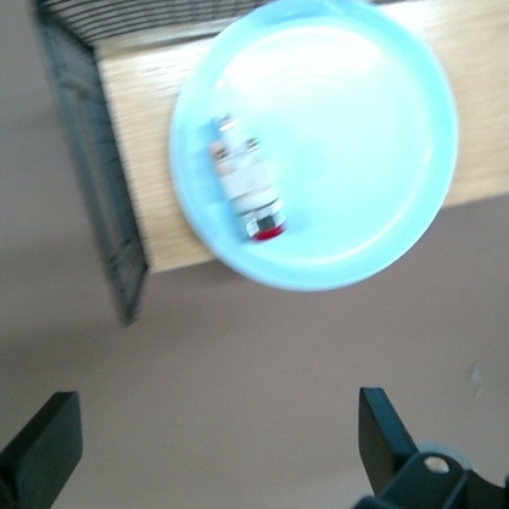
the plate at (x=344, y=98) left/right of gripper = right
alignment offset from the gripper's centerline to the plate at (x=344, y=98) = right: 70 mm, then up: 130 mm
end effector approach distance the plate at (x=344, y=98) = 158 mm
